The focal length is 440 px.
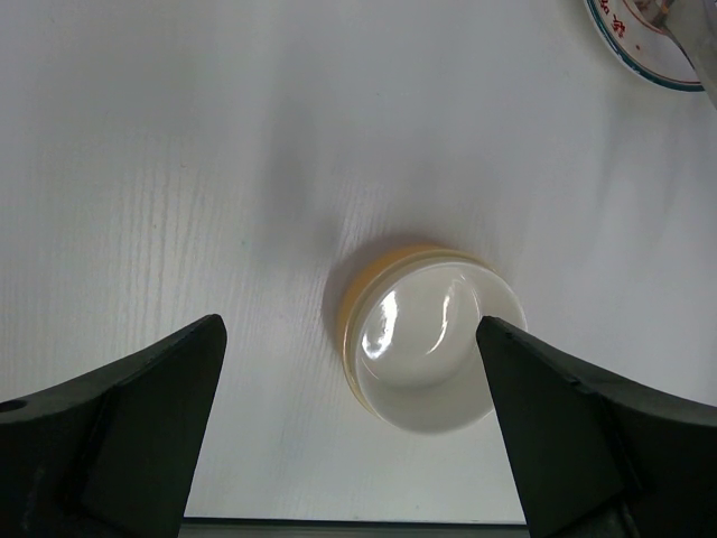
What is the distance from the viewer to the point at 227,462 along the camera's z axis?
298 mm

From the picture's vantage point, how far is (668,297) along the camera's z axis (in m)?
0.350

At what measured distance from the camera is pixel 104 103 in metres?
0.239

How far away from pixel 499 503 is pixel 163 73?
393 mm

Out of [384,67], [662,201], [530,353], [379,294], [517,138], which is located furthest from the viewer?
[662,201]

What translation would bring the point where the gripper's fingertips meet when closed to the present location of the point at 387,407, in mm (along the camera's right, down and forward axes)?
(18, 63, 117)

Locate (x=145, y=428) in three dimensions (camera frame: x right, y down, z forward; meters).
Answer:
(-0.046, 0.033, 0.093)

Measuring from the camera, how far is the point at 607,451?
7.6 centimetres

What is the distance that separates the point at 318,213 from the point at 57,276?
0.515 ft

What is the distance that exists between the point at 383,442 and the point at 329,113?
23.1 cm

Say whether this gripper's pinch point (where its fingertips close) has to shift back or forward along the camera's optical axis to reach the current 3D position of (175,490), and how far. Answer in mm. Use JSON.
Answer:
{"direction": "back", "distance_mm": 40}

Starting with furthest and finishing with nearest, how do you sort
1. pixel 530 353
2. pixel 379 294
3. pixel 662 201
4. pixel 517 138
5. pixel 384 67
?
pixel 662 201, pixel 517 138, pixel 384 67, pixel 379 294, pixel 530 353

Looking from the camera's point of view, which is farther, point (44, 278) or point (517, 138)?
point (517, 138)

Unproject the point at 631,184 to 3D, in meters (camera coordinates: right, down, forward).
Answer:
(0.202, -0.066, 0.322)

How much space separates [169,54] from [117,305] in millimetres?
149

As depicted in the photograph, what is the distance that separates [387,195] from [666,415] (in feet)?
0.753

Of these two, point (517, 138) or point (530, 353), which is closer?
point (530, 353)

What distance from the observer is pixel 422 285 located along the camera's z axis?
30.0 cm

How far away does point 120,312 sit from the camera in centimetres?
26.3

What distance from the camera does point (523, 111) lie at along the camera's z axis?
0.959 ft

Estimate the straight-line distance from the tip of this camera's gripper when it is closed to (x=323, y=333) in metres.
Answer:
0.148

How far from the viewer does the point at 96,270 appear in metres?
0.255

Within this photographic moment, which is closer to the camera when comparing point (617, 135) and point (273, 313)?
point (273, 313)

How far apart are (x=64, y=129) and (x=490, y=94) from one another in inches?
10.06

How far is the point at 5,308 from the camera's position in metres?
0.249

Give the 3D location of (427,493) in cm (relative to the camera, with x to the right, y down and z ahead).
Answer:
(5.2, 17.2, 33.9)

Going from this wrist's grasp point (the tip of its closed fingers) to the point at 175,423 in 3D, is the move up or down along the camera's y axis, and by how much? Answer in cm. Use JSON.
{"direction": "down", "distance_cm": 1.8}
